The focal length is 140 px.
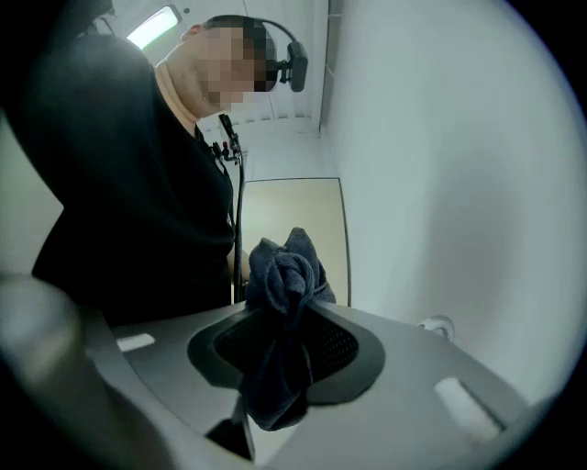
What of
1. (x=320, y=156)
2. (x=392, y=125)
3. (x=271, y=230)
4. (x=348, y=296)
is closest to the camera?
(x=392, y=125)

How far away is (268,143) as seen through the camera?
1690 mm

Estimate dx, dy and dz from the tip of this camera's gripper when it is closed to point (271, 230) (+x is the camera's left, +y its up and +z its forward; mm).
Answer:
(151, 57, 990)

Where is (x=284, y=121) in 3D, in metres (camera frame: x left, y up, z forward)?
(0.099, 1.577, 1.685)

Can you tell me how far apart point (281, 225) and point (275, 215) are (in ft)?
0.335

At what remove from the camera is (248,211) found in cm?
117.8

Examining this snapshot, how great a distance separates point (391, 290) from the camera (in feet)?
1.453

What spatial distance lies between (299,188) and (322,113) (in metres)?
1.198

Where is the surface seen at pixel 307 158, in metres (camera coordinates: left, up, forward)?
(-0.196, 0.896, 1.578)

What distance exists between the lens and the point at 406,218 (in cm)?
36.3

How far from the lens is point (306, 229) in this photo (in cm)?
105.7

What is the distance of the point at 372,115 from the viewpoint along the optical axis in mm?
452

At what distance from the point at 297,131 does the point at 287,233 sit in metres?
1.516

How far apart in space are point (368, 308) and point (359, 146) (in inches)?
34.90

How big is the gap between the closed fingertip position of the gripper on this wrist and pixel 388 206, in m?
0.543

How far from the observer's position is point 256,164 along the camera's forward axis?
1.658 metres

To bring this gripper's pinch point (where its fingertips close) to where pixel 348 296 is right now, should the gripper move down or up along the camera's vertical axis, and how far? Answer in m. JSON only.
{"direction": "down", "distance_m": 0.406}

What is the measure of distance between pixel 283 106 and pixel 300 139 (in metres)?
0.537

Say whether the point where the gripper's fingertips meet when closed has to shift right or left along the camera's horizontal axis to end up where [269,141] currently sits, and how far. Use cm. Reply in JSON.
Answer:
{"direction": "left", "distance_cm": 30.1}

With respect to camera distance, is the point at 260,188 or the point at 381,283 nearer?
the point at 381,283

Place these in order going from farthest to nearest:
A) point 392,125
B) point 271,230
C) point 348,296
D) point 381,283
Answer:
1. point 271,230
2. point 348,296
3. point 381,283
4. point 392,125

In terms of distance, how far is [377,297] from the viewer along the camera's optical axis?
0.540 metres

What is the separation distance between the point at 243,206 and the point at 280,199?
0.342m

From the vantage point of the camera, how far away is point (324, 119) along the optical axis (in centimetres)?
145.3

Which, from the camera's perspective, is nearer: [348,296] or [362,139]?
[362,139]

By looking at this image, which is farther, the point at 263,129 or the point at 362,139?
the point at 263,129

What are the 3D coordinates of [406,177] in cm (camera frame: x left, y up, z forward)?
(-35.8, 16.7, 34.2)
